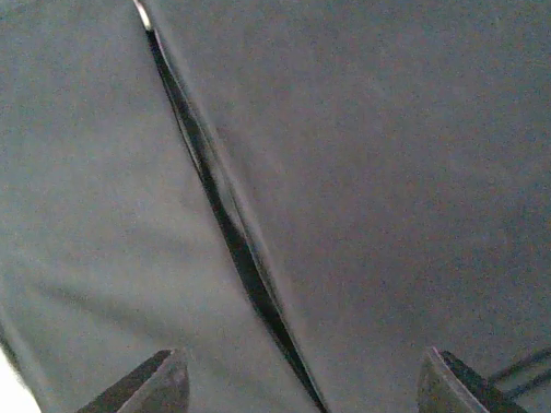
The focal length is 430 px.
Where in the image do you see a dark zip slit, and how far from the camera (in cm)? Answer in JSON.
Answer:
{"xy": [226, 233], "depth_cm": 17.8}

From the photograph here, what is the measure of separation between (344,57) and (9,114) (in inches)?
5.86

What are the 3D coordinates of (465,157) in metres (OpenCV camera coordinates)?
(0.079, -0.020, 0.174)

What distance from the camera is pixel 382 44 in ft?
0.577

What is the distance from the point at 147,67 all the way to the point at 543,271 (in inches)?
7.68

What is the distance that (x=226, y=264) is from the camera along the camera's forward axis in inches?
6.80

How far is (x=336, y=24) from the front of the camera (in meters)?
0.178

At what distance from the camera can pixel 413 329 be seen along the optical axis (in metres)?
0.173

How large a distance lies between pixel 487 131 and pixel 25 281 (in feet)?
0.664

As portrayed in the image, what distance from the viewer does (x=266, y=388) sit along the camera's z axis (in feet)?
0.575

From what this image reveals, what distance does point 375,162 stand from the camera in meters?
0.173

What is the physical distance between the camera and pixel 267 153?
0.581 feet

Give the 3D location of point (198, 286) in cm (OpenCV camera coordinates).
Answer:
(-3.1, 3.2, 17.3)

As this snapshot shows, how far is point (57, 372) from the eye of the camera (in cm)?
18.0

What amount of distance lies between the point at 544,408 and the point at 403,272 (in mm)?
99
